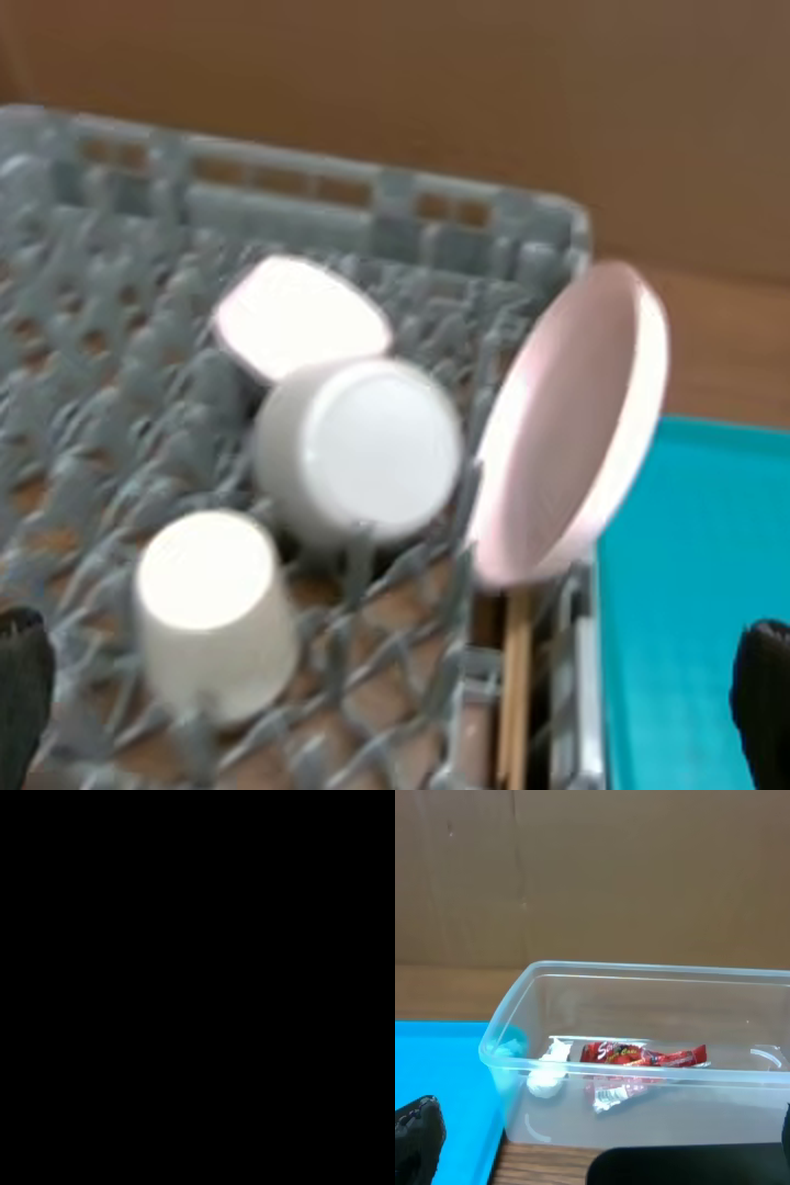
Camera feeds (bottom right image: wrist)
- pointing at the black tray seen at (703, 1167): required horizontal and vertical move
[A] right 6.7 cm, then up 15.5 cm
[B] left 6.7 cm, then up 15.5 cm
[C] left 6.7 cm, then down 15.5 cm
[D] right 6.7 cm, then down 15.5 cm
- [D]
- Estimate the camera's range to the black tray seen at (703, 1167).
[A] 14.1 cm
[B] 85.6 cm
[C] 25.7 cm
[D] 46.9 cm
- [C]
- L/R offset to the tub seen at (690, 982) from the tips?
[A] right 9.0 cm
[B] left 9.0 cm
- [A]
